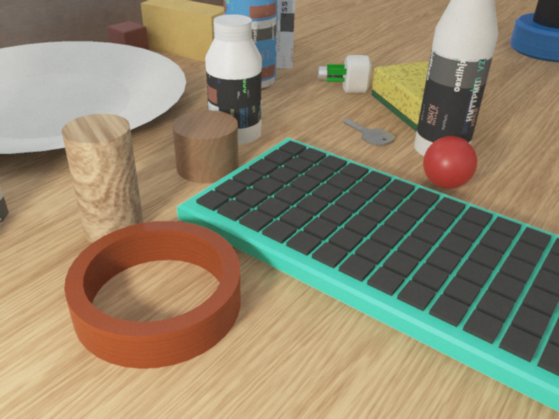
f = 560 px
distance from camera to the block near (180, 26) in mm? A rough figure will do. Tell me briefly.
The depth of the block near (180, 26) is 635 mm.

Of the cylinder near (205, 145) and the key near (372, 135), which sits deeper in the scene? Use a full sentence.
Depth comparison of the cylinder near (205, 145) and the key near (372, 135): the farther is the key.

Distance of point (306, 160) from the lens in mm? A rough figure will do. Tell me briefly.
The distance from the camera to point (306, 160) is 431 mm.

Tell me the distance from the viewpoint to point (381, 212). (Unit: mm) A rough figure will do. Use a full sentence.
The distance between the camera and point (381, 212) comes out to 372 mm.

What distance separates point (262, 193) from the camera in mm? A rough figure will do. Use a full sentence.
From the viewpoint of this photo, point (262, 193) is 388 mm away.

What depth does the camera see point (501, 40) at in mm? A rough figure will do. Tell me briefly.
The camera depth at point (501, 40) is 736 mm.

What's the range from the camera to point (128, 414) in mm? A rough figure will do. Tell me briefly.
Point (128, 414) sits 261 mm from the camera.

